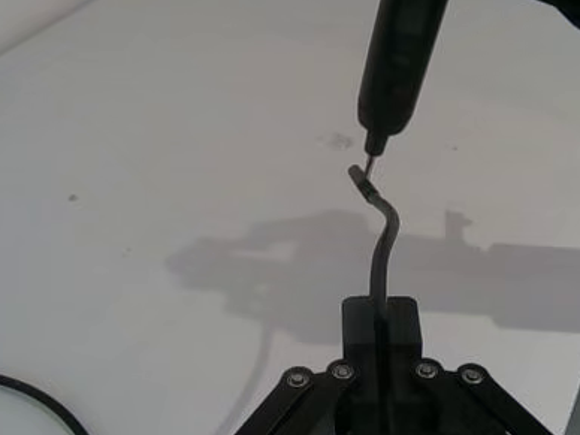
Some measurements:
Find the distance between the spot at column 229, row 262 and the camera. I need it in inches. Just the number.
14.9
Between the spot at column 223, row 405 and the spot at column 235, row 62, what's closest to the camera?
spot at column 223, row 405
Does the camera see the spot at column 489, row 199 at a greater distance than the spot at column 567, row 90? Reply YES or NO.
NO.
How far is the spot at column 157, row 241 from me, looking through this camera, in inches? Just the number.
15.3
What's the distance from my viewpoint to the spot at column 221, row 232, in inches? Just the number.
15.7
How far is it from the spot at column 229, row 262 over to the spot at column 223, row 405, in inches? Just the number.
4.1
